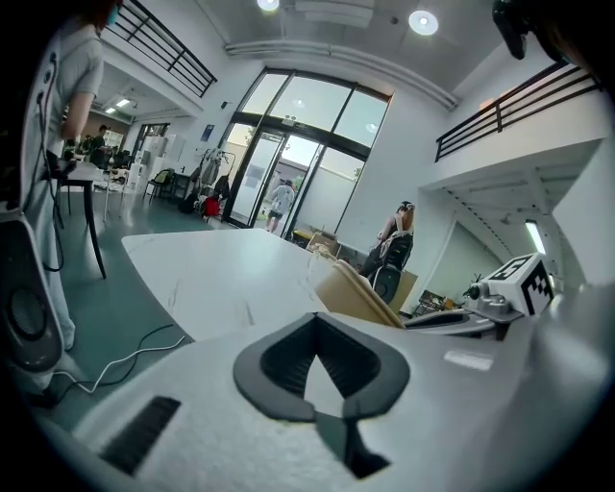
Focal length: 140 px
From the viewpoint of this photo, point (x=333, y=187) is 2.90 metres away.
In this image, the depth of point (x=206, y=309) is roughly 0.20 metres.
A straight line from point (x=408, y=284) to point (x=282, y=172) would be 3.75 metres long.
